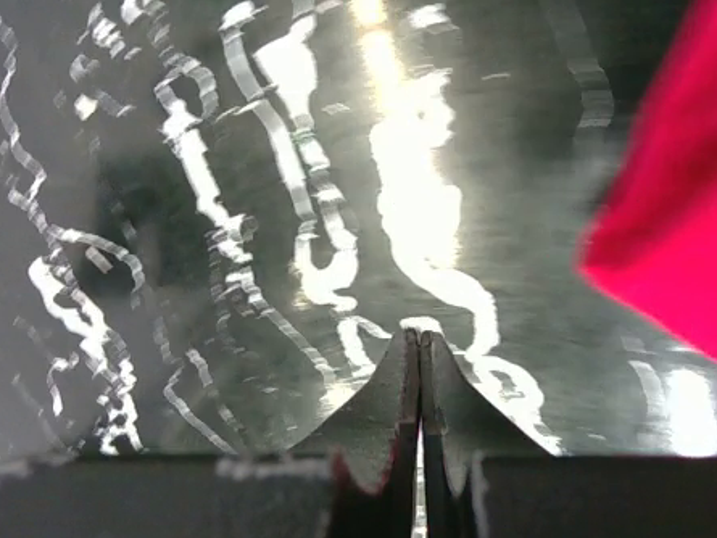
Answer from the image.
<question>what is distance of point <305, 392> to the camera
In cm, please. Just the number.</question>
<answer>26.2</answer>
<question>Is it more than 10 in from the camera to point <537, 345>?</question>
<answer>no</answer>
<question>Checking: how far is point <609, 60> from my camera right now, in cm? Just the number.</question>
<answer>15.3</answer>
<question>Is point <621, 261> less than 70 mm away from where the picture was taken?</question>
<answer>no</answer>
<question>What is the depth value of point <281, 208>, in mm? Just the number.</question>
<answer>216</answer>
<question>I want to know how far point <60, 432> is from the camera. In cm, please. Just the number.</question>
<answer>34.4</answer>
